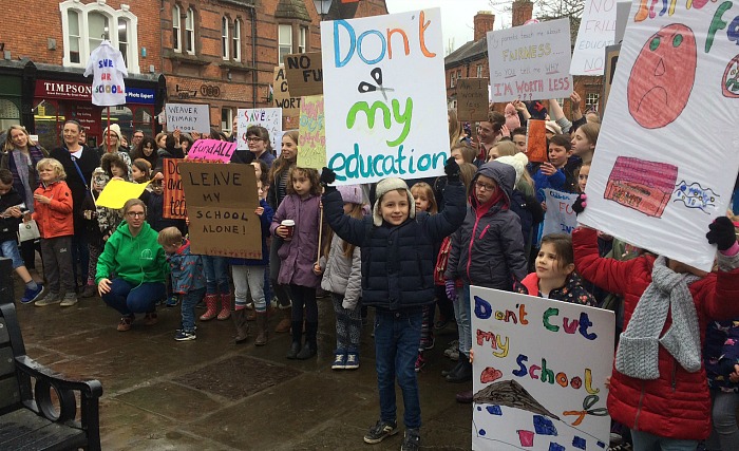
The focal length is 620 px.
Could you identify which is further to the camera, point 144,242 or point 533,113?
point 533,113

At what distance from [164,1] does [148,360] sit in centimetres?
2217

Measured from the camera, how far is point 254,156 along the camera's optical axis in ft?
28.2

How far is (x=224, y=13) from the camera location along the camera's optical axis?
27.5 metres

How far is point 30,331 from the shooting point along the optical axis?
6629mm

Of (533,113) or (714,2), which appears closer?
(714,2)

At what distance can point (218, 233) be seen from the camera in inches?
238

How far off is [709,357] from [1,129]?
70.9 feet

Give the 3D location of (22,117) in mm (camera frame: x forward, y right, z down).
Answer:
(20141, -11214, -3482)

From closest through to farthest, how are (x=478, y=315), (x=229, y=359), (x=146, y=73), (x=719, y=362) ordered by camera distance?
(x=719, y=362)
(x=478, y=315)
(x=229, y=359)
(x=146, y=73)

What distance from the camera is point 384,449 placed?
4070 millimetres

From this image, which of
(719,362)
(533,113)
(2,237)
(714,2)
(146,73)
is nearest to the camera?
(714,2)

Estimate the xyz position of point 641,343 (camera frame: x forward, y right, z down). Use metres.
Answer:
(2.90, 1.27, 0.55)

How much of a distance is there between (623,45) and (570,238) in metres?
1.31

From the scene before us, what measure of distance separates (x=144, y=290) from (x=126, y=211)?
2.79ft

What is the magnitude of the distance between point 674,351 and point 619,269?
1.81ft

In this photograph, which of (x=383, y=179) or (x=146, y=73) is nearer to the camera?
(x=383, y=179)

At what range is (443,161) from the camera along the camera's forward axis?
3.97m

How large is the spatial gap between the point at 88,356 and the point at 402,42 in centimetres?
420

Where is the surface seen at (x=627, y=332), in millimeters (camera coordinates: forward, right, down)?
(2967, 1229, 508)

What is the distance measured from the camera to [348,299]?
529cm

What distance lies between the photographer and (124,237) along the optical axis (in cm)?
664

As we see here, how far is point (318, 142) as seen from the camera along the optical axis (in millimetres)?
5500
